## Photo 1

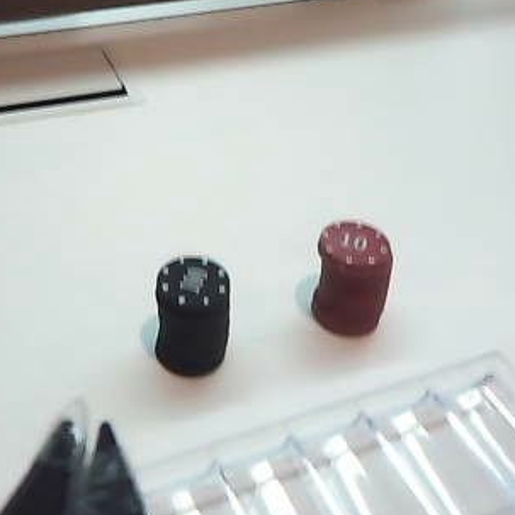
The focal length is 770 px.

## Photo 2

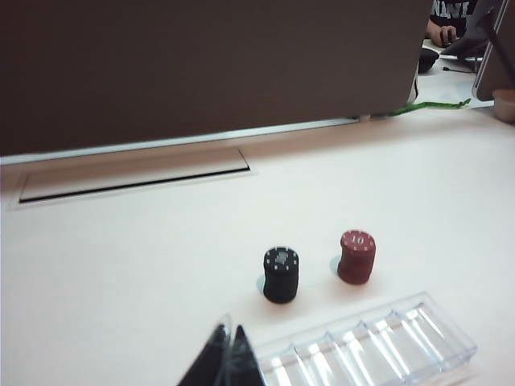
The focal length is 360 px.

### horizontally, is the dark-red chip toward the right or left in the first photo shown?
right

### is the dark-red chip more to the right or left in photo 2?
right

